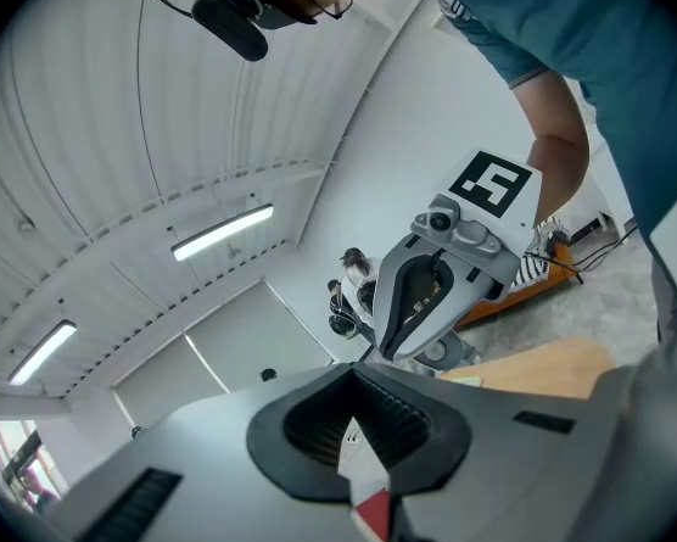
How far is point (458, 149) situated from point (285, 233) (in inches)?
116.97

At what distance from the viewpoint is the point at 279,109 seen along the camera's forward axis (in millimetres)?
1304

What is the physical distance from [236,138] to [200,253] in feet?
5.020

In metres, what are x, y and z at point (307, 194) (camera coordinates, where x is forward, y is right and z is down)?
(2.734, -0.490, -1.198)

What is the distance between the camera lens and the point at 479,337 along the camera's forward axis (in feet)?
4.598

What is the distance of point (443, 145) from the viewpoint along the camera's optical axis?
1465 mm

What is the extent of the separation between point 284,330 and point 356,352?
1381 mm

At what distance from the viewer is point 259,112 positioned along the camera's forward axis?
1.212 meters

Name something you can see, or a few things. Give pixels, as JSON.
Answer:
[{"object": "white ribbed ceiling", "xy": [99, 113]}]

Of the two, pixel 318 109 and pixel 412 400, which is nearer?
pixel 412 400

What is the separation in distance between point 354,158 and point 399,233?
1.116 metres

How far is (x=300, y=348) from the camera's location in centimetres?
306.6

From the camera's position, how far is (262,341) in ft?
9.500

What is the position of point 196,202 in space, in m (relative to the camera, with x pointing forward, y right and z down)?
(1.352, -1.255, -0.595)

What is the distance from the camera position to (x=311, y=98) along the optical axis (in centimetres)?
139.6

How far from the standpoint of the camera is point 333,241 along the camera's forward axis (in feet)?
10.172

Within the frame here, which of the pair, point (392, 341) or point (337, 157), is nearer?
point (392, 341)
